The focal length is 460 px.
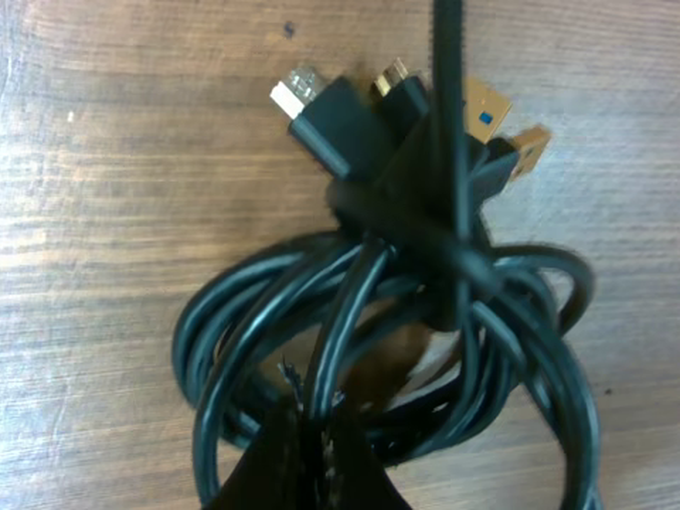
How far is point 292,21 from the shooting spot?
0.396ft

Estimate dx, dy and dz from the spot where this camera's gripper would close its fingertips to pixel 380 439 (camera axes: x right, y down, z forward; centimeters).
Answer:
(1.9, 2.6, 5.4)

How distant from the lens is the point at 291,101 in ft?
0.405

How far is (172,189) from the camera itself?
4.91 inches

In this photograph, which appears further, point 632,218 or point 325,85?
point 632,218

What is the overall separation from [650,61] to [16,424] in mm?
232

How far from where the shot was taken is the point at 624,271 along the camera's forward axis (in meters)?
0.181

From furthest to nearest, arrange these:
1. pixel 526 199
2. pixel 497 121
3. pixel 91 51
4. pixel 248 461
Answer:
pixel 526 199 → pixel 497 121 → pixel 91 51 → pixel 248 461

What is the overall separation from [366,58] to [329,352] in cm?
8.5

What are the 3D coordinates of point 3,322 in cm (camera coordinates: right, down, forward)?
(-9.4, 1.9, 12.3)

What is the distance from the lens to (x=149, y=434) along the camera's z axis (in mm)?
146

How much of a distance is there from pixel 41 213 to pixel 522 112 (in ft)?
0.472

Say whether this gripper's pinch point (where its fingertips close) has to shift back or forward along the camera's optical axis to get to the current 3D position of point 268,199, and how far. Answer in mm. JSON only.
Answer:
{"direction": "forward", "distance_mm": 38}

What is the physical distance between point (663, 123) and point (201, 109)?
15.6 cm

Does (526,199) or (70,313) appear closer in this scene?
(70,313)

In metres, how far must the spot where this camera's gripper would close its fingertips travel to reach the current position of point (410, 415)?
0.065

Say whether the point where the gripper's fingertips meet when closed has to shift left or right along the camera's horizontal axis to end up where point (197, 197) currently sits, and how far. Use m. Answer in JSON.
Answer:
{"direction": "left", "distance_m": 0.034}

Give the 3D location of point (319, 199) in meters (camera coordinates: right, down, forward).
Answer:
(-0.006, -0.017, 0.138)

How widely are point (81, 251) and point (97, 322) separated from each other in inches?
0.86

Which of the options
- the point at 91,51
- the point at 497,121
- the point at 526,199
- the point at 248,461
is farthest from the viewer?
the point at 526,199

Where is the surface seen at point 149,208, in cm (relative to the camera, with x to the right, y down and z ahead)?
(-5.3, -1.3, 12.5)

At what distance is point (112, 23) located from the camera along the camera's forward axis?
0.109m

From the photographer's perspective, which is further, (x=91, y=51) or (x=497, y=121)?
(x=497, y=121)

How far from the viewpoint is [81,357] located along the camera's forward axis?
13.2cm

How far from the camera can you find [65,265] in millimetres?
123

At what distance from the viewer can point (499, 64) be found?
0.461 feet

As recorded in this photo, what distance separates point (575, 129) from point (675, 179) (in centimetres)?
5.1
